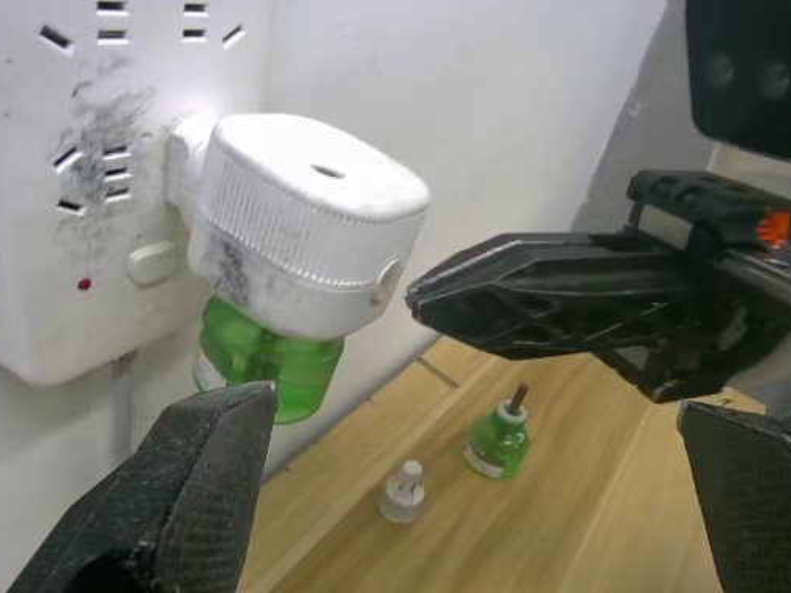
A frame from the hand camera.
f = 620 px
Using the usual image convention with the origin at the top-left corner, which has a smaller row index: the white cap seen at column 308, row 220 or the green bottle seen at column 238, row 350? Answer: the white cap
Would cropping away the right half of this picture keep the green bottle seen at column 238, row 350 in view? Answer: yes
